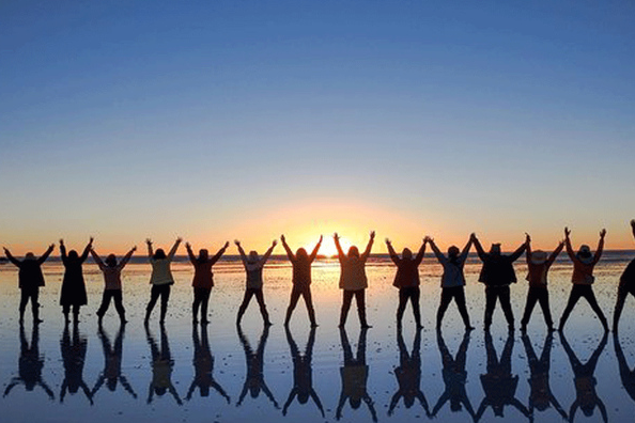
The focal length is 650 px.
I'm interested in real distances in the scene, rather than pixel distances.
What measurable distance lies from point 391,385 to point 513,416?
247 centimetres

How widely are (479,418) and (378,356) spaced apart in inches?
190

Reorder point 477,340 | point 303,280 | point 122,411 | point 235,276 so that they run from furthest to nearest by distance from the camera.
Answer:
point 235,276 > point 303,280 > point 477,340 > point 122,411

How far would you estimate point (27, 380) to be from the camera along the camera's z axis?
11740 mm

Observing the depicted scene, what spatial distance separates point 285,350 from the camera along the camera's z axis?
1434 cm

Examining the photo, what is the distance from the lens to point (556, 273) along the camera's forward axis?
40.7 meters

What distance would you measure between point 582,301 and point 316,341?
43.7 feet

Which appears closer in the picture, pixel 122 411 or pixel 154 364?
pixel 122 411

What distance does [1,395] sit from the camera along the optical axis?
10.7 m

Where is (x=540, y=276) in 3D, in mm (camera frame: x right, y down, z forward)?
(5810, 1692, 16740)

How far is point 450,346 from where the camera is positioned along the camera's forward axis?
14.6 metres

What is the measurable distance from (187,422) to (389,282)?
93.5 ft

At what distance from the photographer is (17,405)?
9.98 metres

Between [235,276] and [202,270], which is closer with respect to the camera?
[202,270]

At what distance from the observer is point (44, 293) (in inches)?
1231

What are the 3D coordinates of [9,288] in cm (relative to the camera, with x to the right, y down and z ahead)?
(-1596, 402, 3453)

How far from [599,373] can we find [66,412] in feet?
28.8

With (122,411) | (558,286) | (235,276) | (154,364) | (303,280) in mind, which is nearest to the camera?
(122,411)

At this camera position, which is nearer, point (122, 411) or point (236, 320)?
point (122, 411)

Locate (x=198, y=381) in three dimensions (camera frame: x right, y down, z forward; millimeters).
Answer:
(-2048, 2941, 11345)

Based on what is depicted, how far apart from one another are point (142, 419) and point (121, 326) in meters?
10.3

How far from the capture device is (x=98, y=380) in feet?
38.1

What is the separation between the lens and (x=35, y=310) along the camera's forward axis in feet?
64.0
